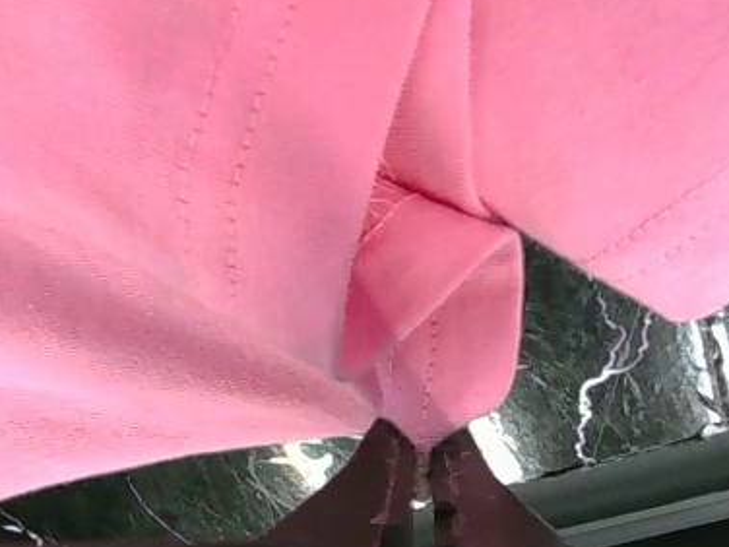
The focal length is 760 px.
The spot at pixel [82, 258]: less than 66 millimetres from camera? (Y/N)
N
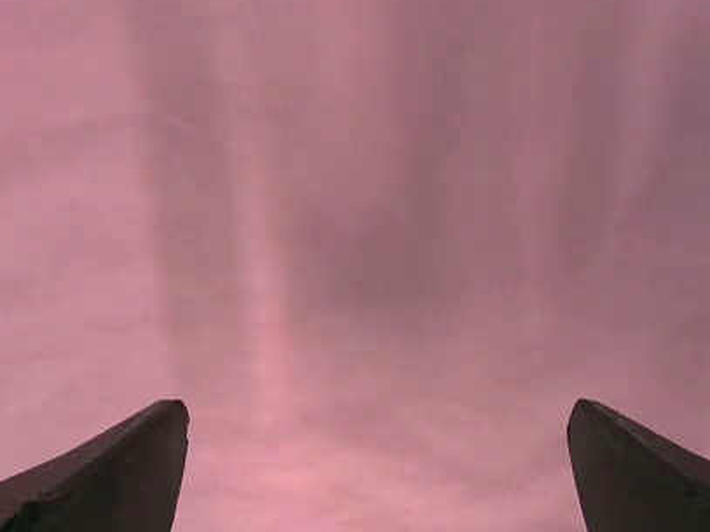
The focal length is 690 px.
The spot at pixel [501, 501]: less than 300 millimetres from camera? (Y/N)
Y
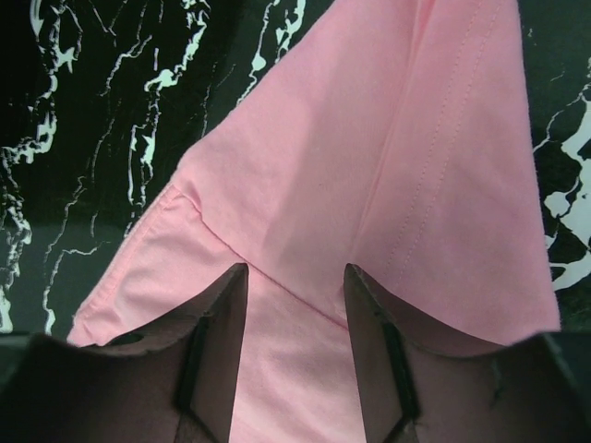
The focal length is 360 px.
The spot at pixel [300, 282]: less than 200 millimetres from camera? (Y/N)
Y
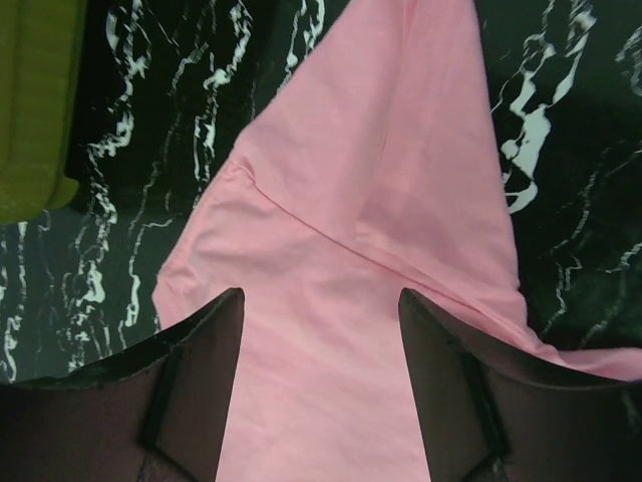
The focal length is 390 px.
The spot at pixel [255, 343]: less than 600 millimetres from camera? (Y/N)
Y
